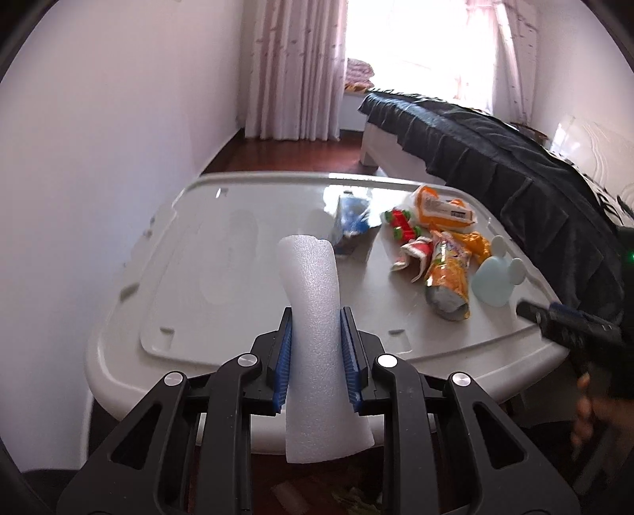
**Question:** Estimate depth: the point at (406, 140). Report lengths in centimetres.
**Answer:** That's 80.8 centimetres.

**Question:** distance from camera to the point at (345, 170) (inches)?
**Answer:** I'd estimate 58.0 inches.

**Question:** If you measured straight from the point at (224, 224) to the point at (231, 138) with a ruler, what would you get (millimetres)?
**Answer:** It's about 1638 millimetres.

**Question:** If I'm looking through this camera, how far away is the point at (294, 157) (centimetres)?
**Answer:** Around 160.1 centimetres.

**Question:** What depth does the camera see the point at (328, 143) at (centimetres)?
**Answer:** Roughly 192.9 centimetres.

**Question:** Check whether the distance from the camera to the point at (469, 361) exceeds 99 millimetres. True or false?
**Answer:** true

